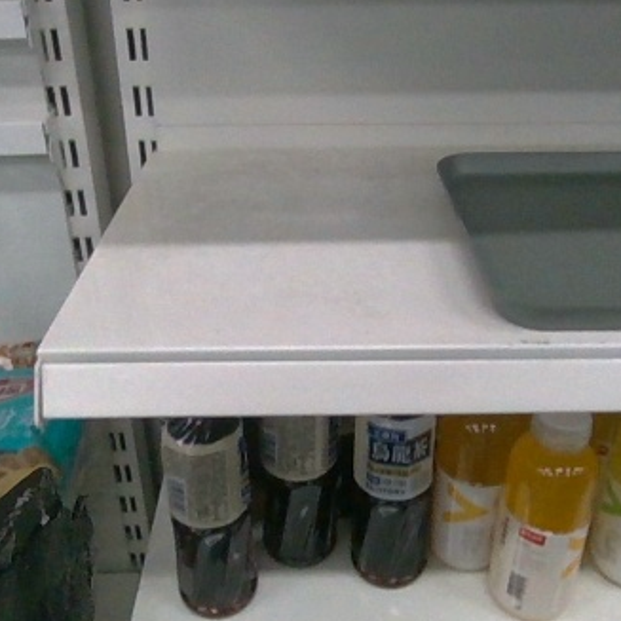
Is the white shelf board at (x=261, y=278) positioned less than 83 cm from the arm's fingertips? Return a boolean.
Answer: true
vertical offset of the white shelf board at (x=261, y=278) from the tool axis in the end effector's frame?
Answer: 15.8 cm down
